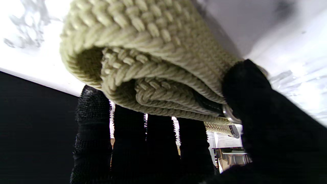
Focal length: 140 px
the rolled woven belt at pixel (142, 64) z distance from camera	61 millimeters
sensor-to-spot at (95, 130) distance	88 millimeters
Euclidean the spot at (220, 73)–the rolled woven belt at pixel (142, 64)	41 millimeters
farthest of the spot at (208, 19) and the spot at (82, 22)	the spot at (208, 19)
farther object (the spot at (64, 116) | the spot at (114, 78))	the spot at (64, 116)
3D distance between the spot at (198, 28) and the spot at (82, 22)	49 millimeters
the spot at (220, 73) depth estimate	73 millimeters
